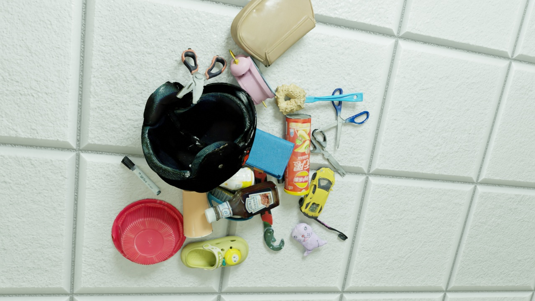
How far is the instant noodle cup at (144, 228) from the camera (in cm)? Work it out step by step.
Edge pixels: (111, 237), (185, 237)
Physical span across the line of sight ≈ 19.4 cm
Span in the image = 185 − 111 = 74 px
Focal length ≈ 380 px
Distance from the camera = focal length × physical span / span in the image = 380 × 19.4 / 74 = 99.6 cm
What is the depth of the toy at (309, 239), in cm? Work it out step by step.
Edge pixels: (299, 223), (315, 248)
Physical span across the line of sight ≈ 8.7 cm
Span in the image = √((315 − 299)² + (248 − 223)²) = 30 px
Distance from the camera = focal length × physical span / span in the image = 380 × 8.7 / 30 = 110.2 cm
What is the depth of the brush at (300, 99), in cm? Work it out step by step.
Edge pixels: (278, 107), (362, 93)
Physical span across the line of sight ≈ 22.9 cm
Span in the image = √((362 − 278)² + (107 − 93)²) = 85 px
Distance from the camera = focal length × physical span / span in the image = 380 × 22.9 / 85 = 102.4 cm
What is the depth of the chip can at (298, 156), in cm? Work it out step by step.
Edge pixels: (298, 113), (296, 195)
Physical span across the line of sight ≈ 22.3 cm
Span in the image = √((298 − 296)² + (195 − 113)²) = 82 px
Distance from the camera = focal length × physical span / span in the image = 380 × 22.3 / 82 = 103.3 cm
